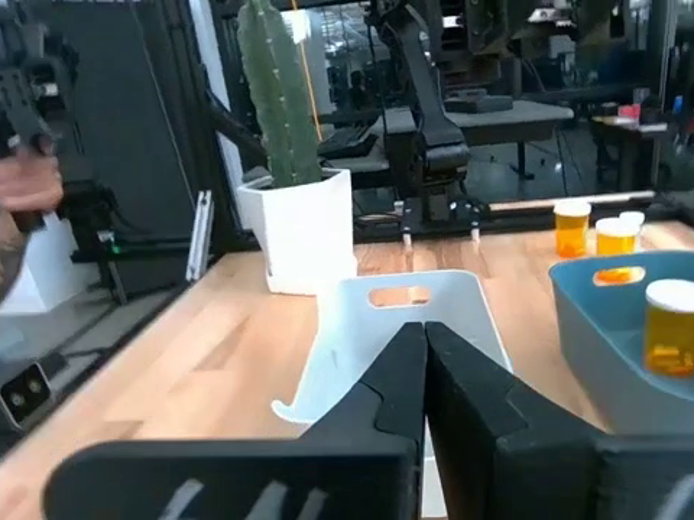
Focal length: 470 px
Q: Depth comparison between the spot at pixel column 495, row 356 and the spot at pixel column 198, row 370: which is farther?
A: the spot at pixel column 198, row 370
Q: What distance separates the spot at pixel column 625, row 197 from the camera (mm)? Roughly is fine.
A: roughly 783 millimeters
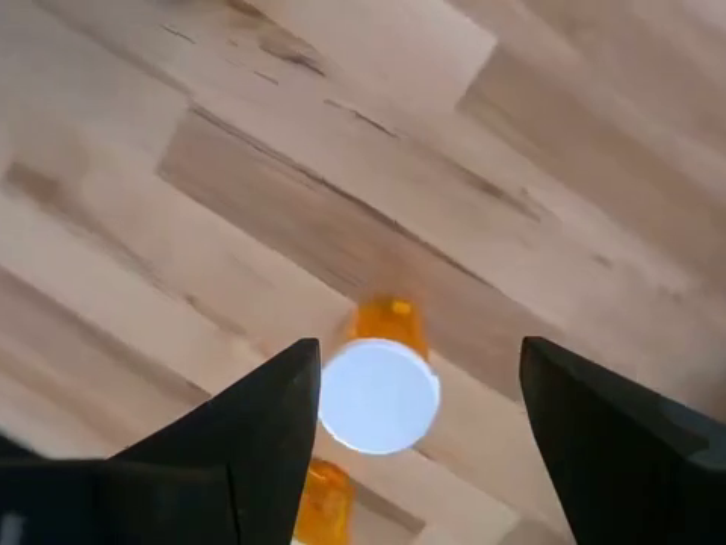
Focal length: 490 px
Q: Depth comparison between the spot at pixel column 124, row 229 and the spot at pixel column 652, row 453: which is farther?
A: the spot at pixel column 124, row 229
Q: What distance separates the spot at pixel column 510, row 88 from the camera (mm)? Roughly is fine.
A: roughly 207 millimeters
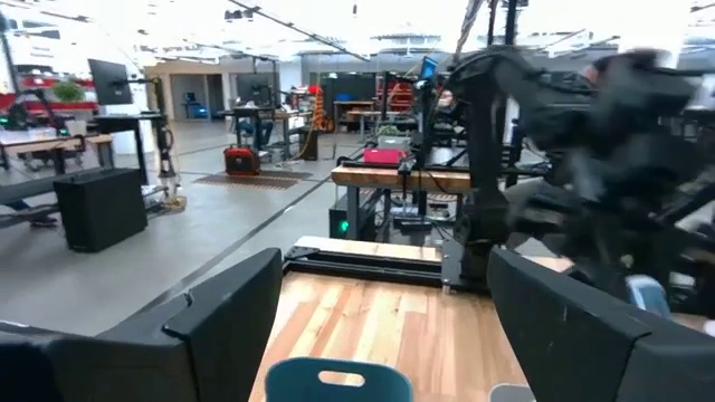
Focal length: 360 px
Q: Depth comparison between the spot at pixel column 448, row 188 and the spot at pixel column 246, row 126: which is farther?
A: the spot at pixel column 246, row 126
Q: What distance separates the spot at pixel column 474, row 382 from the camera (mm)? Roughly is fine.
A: roughly 455 millimeters
